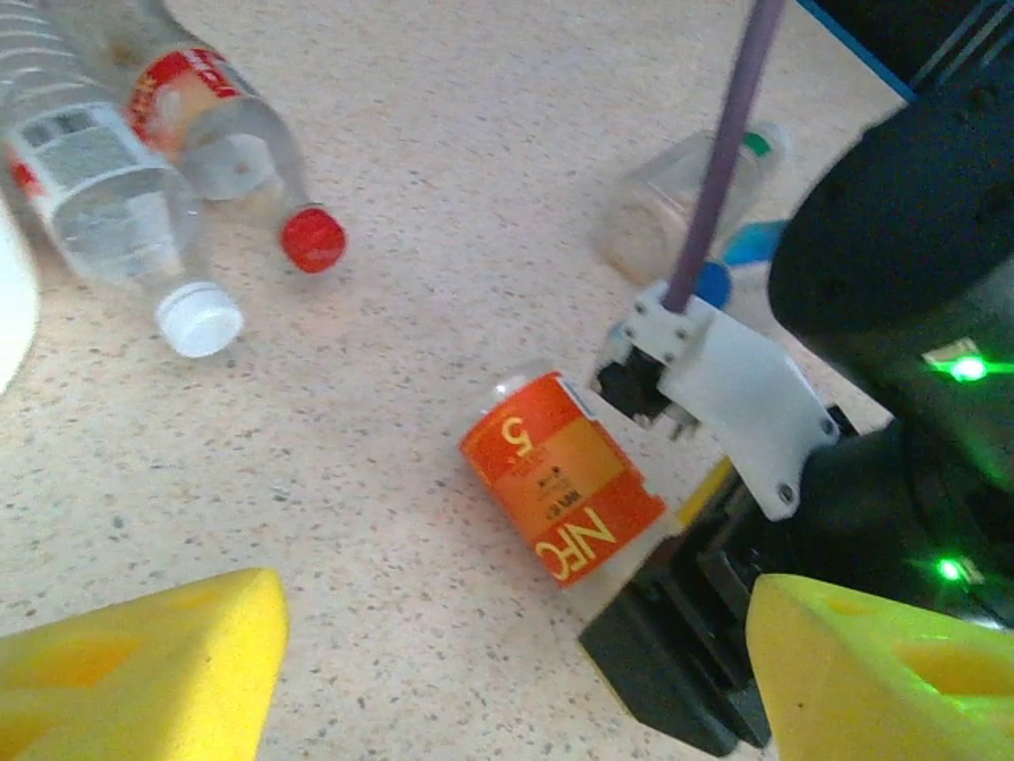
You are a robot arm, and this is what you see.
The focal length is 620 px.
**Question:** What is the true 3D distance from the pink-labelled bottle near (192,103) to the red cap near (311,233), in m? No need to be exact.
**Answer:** 0.09 m.

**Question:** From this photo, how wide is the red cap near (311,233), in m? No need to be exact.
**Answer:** 0.03 m.

